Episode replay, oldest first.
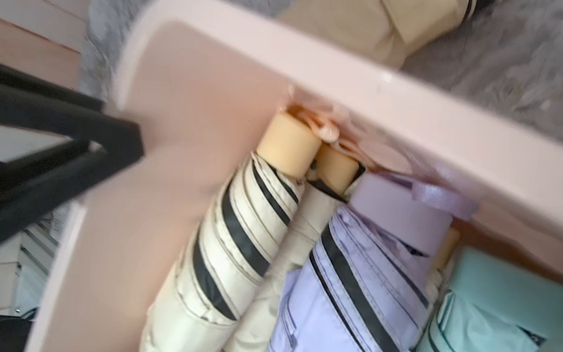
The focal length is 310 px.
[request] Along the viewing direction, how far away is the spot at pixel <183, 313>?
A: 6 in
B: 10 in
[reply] A: 6 in
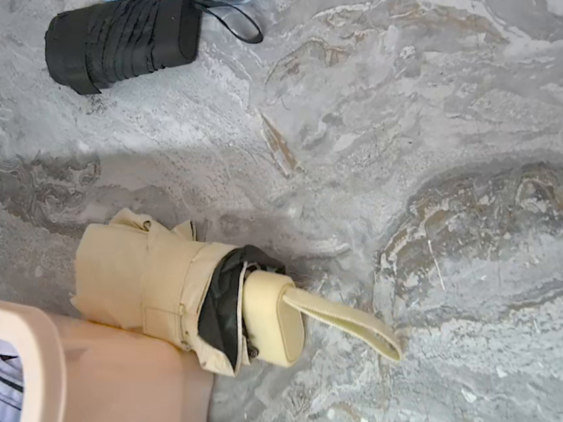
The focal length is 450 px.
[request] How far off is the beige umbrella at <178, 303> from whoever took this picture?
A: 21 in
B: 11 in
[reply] B: 11 in
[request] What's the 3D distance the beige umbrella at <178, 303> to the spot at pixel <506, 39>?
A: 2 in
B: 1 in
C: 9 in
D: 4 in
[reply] C: 9 in
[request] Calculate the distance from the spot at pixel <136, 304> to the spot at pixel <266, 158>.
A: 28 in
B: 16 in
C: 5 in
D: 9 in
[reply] C: 5 in
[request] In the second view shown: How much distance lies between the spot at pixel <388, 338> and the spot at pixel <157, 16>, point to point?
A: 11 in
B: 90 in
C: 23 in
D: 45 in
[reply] A: 11 in
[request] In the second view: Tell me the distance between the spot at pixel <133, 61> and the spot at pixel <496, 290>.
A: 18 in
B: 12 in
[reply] B: 12 in
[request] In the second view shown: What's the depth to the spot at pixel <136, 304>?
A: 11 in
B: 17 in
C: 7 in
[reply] A: 11 in
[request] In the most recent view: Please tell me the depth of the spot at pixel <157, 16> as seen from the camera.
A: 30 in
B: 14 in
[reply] B: 14 in
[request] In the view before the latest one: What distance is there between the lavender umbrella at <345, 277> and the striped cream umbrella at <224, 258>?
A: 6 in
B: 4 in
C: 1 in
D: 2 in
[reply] D: 2 in
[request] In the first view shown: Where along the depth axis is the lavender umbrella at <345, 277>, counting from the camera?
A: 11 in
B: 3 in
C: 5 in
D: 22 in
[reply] C: 5 in
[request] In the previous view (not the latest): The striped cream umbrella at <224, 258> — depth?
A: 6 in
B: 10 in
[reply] A: 6 in
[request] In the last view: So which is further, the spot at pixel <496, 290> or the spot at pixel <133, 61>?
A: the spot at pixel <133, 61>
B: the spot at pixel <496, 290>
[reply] A: the spot at pixel <133, 61>
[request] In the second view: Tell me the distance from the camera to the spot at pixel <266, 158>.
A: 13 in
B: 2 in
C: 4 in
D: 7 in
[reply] A: 13 in
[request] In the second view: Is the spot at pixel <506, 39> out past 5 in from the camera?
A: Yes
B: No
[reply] A: Yes
